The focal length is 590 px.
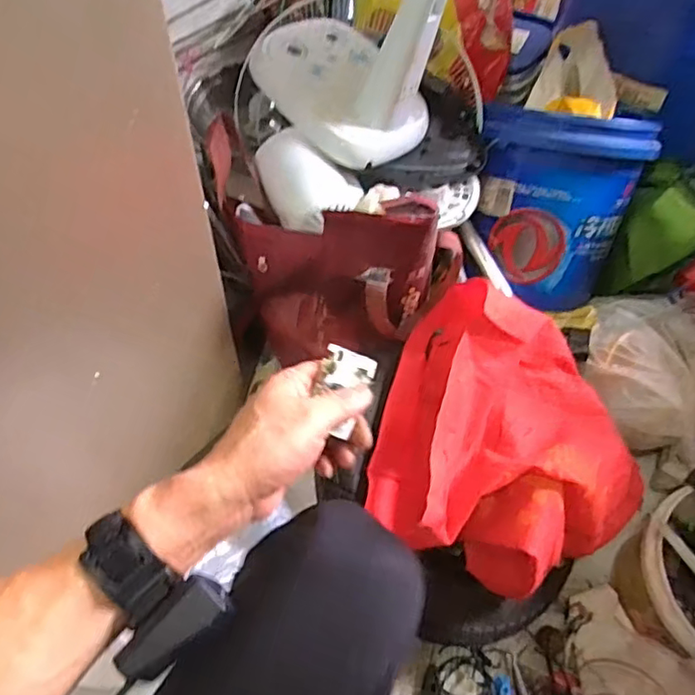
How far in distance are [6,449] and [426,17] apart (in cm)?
64.8

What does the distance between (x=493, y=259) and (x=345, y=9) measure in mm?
655

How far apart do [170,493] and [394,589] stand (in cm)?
16.4

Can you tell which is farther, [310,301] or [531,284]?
[531,284]

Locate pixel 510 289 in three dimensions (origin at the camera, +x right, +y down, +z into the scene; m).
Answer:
(0.232, -0.081, 0.877)

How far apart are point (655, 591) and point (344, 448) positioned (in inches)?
19.83

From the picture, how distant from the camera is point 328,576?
37.6 centimetres

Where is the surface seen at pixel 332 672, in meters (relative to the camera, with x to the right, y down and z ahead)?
(-0.010, 0.205, 0.362)

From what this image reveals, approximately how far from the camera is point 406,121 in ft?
2.500

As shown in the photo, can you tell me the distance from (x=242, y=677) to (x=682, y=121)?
100.0 centimetres

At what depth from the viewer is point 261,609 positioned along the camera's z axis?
0.379m

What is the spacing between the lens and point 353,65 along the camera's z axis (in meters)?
0.781

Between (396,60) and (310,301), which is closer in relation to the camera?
(396,60)

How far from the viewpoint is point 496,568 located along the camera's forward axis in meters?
0.651

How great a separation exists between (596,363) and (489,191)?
0.935 feet

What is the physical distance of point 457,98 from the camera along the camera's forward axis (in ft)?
2.767

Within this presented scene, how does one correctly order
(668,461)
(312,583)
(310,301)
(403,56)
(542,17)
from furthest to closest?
(542,17)
(668,461)
(310,301)
(403,56)
(312,583)

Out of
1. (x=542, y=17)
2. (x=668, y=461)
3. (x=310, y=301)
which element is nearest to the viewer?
(x=310, y=301)

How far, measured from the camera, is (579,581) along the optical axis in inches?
32.86

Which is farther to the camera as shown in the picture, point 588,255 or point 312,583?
point 588,255

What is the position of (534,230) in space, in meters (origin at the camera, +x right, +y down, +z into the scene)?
(0.260, -0.163, 0.863)

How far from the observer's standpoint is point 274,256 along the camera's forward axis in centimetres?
70.5

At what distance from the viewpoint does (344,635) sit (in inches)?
14.55
